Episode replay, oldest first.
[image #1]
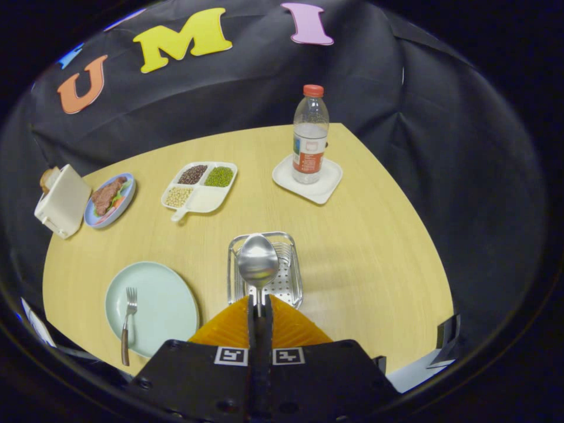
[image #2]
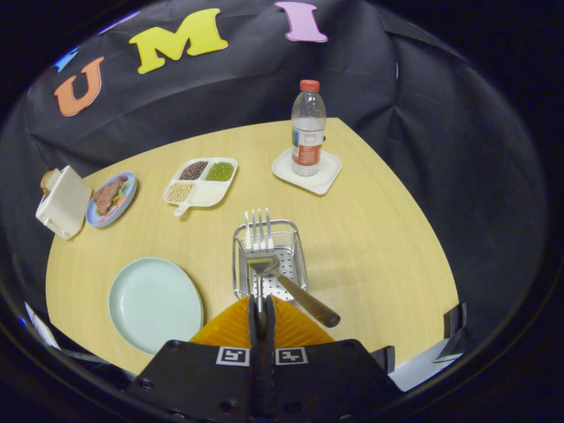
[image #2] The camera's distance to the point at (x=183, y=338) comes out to 18cm.
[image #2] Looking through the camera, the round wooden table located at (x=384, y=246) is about 29cm away.
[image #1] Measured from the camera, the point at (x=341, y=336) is 20cm away.
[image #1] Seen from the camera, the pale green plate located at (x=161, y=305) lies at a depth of 22cm.
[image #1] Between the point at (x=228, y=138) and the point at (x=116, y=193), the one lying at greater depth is the point at (x=228, y=138).
